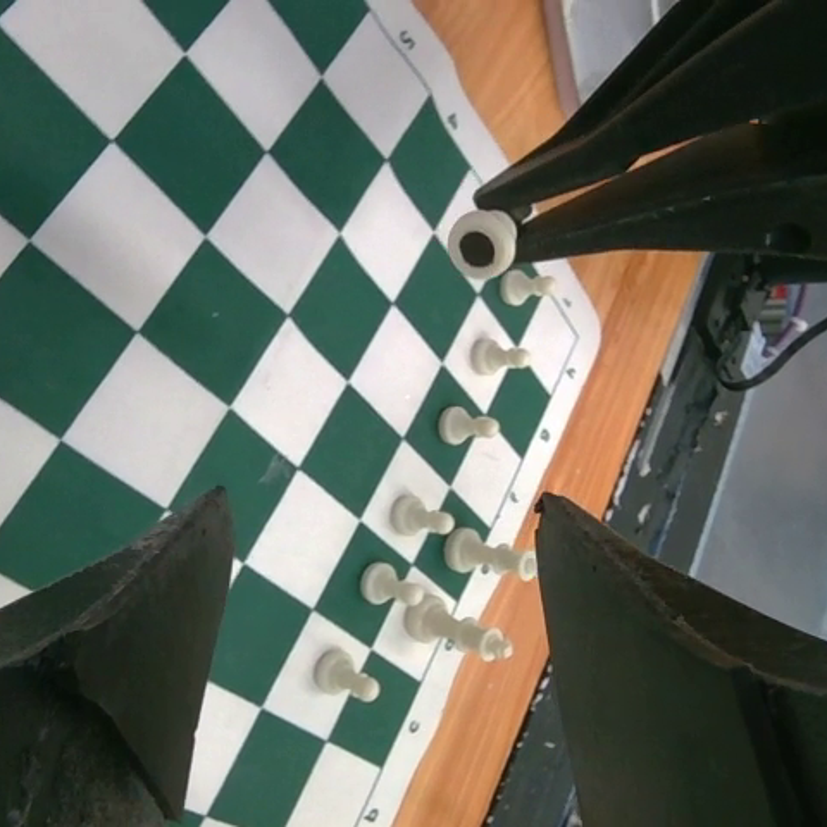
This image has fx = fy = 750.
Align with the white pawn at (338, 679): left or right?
left

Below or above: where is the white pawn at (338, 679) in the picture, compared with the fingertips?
below

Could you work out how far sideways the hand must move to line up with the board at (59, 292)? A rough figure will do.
3 inches to the left

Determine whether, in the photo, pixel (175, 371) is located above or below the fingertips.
above

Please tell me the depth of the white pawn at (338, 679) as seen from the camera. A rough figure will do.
about 11 inches

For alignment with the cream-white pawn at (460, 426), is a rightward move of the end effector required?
yep

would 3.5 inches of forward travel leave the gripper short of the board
nope

